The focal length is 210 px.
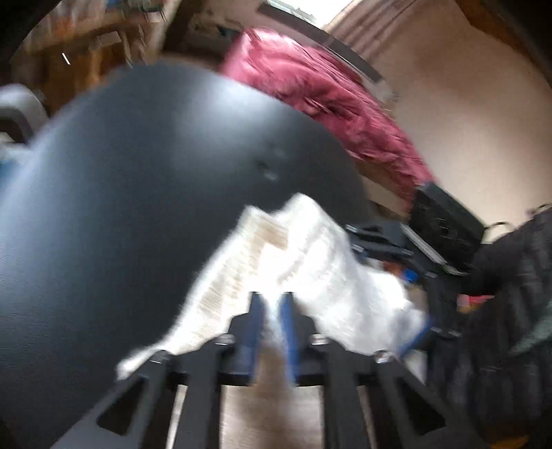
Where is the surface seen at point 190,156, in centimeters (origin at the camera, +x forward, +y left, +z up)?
(22.0, 9.3, 9.7)

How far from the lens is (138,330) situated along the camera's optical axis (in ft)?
0.419

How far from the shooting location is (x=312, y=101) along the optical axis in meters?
0.689

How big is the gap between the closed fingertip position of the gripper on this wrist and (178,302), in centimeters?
7.9

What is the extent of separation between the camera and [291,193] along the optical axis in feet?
0.897

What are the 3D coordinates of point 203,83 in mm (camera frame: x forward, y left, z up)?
(306, 127, 297)

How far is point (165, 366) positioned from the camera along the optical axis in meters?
0.063

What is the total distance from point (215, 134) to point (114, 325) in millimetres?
253

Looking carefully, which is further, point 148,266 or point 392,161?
point 392,161

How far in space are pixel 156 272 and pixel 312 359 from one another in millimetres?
137

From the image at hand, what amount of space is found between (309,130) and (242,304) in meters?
0.381

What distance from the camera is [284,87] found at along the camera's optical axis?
629mm

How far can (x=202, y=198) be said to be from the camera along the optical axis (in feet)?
0.673

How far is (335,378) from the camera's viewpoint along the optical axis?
60 mm

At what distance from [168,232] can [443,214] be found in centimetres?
26.5

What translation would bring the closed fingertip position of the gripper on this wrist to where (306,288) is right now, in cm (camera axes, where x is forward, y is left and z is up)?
(1.2, -2.4, 0.2)

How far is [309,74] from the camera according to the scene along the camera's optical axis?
63.1 centimetres

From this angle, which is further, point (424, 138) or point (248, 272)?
point (424, 138)

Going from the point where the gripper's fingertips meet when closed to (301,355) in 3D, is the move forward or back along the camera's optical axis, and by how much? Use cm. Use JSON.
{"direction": "back", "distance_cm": 5.2}

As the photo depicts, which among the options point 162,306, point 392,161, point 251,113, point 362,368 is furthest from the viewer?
point 392,161

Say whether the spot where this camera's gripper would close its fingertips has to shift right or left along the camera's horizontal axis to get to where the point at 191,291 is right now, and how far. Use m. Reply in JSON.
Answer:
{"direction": "left", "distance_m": 0.065}

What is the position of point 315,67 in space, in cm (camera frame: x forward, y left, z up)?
(77.5, -21.8, 85.1)

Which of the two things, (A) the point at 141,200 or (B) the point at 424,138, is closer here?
(A) the point at 141,200

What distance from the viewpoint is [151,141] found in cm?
20.2

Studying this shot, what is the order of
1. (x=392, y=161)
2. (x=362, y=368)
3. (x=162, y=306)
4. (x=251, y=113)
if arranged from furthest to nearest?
(x=392, y=161) → (x=251, y=113) → (x=162, y=306) → (x=362, y=368)

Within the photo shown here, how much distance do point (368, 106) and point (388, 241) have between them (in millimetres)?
1203

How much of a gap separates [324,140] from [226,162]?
0.263 m
